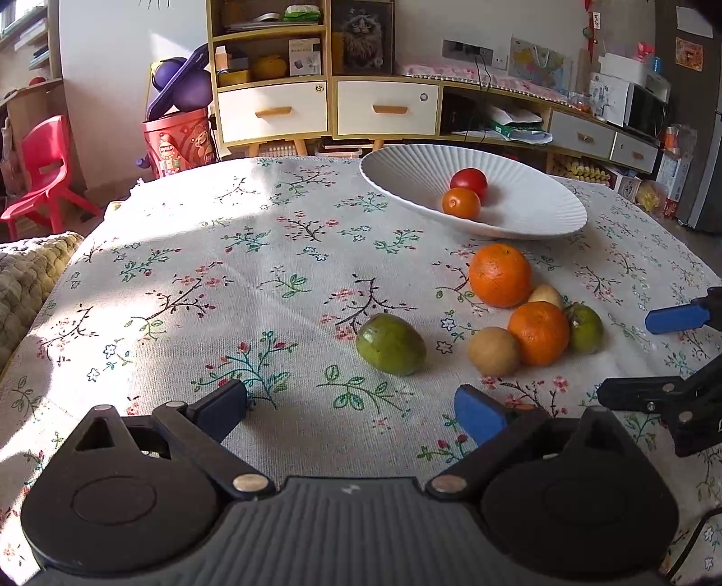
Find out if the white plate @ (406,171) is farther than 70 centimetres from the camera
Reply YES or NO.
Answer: NO
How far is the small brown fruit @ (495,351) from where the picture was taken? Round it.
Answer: 15 centimetres
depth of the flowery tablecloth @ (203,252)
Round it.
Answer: 24 centimetres
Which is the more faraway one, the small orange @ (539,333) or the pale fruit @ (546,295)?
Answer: The pale fruit
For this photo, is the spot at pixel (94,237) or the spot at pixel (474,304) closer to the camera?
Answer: The spot at pixel (474,304)
